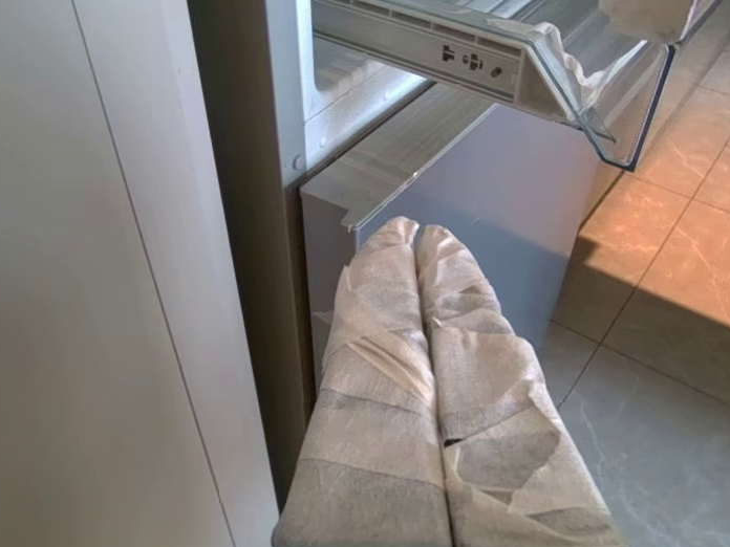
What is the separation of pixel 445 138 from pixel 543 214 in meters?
0.354

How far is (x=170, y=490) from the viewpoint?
51.8 centimetres

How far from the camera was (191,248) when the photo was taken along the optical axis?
0.419 meters

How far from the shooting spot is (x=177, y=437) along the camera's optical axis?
0.496 meters

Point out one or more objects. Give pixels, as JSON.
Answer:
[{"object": "fridge drawer", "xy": [521, 16]}]

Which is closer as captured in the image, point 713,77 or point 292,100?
point 292,100

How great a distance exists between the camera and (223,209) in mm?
477

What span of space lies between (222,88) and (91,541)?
31.3 centimetres

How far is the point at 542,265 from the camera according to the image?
925 mm

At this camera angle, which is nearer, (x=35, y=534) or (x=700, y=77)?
(x=35, y=534)

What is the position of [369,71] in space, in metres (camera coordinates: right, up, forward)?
(0.001, 0.142, 0.486)

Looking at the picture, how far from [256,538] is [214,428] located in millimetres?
223

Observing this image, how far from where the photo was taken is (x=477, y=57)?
39.3 cm

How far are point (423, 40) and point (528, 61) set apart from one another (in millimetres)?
65

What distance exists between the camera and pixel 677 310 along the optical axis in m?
1.374

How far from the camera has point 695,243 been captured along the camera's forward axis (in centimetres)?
150.3

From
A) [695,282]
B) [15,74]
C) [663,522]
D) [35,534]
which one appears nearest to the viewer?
[15,74]

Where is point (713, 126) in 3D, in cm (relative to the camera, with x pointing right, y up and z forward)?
(89.5, 38.1, 179.3)
